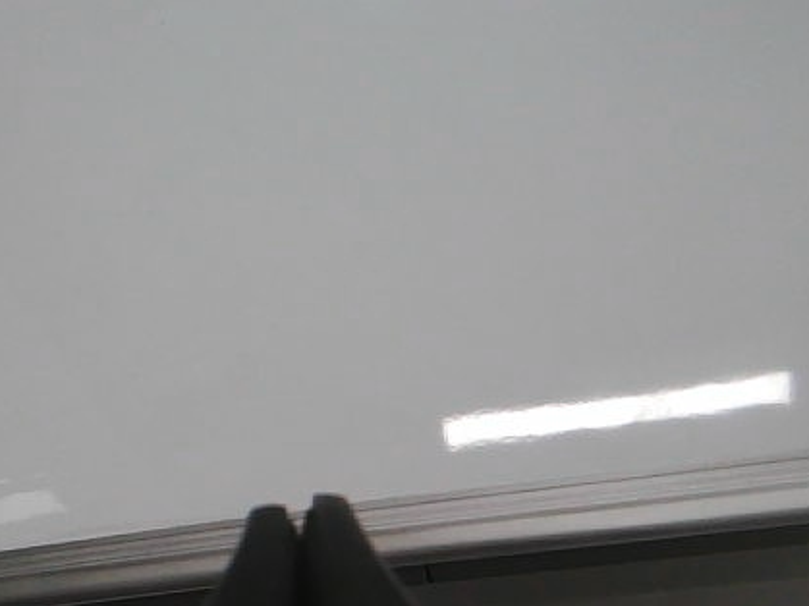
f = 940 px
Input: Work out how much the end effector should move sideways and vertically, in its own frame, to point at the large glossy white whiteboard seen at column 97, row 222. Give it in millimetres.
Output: 75 mm left / 22 mm down
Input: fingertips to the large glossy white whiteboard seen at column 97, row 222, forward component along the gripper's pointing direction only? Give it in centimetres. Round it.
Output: about 25 cm
